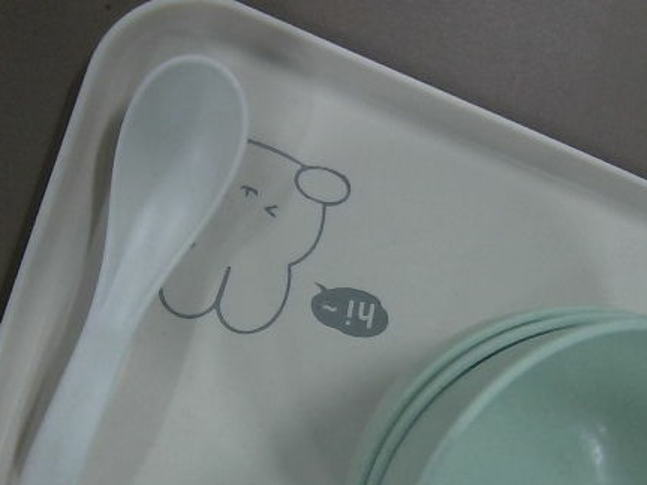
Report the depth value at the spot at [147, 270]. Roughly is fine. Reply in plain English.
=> The camera depth at the spot at [147, 270] is 0.22 meters.
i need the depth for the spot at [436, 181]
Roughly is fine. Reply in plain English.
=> The spot at [436, 181] sits 0.25 meters from the camera.
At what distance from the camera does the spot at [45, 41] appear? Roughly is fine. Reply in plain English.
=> Looking through the camera, the spot at [45, 41] is about 0.22 meters away.
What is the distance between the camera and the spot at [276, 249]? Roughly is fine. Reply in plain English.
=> The distance from the camera to the spot at [276, 249] is 0.24 meters.
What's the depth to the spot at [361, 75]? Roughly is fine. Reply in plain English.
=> The distance from the camera to the spot at [361, 75] is 0.24 meters.
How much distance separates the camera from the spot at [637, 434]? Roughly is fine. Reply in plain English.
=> The spot at [637, 434] is at a depth of 0.22 meters.
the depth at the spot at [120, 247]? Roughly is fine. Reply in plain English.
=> The camera sees the spot at [120, 247] at a depth of 0.22 meters.
